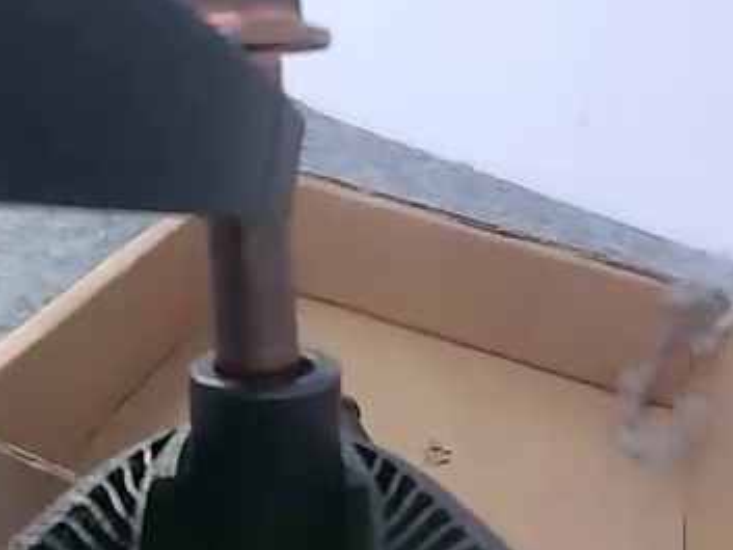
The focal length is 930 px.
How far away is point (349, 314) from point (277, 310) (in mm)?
195

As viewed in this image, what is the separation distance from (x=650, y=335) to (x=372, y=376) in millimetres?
88

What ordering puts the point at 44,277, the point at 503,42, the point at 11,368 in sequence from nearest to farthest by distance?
the point at 11,368 < the point at 44,277 < the point at 503,42

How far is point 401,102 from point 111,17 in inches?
16.88

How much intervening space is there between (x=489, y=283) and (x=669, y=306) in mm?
55

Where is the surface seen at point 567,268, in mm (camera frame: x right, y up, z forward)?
(63, 2, 294)

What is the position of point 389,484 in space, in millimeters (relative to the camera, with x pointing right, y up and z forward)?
(3, -27, 121)

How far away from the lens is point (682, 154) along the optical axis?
449 millimetres

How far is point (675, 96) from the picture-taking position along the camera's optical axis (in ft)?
1.440

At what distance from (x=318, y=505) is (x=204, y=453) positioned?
0.016 metres

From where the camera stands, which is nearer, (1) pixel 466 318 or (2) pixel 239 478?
(2) pixel 239 478

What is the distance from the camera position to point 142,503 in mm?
112

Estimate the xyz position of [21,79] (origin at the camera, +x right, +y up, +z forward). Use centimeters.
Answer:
(-2.4, 1.4, 6.4)

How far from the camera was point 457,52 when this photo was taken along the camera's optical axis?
0.470m

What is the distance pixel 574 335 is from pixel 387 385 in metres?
0.064

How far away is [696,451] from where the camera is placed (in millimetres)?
267

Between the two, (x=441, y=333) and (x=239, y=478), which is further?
(x=441, y=333)

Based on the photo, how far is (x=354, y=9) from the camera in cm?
48.1

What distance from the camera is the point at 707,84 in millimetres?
431

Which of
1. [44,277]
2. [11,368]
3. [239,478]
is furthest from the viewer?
[44,277]

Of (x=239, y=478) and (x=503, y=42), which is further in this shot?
(x=503, y=42)

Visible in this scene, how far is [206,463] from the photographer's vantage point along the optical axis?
11.7 centimetres

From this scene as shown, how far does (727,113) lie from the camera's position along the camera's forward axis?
433 mm
